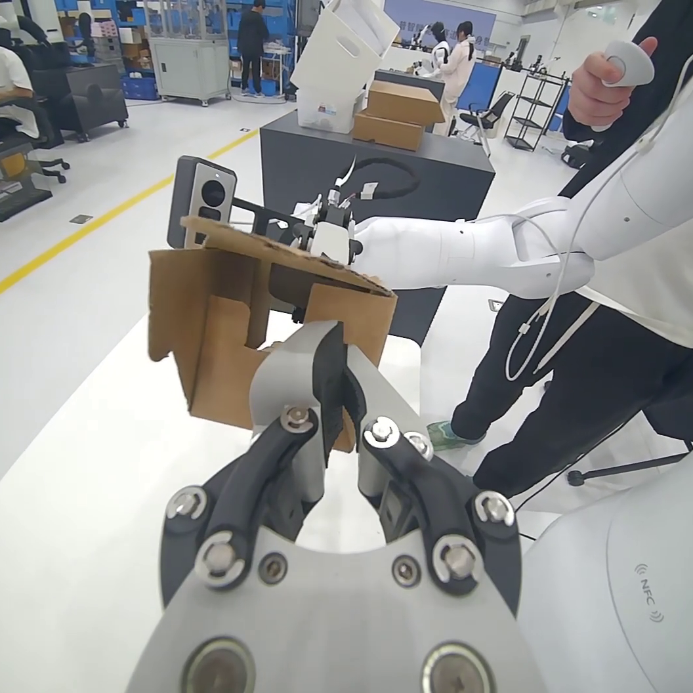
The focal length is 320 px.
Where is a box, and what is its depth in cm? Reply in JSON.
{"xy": [398, 114], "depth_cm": 92.1}
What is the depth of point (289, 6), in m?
4.851
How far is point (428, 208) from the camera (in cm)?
102.7
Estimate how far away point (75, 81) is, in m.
2.894
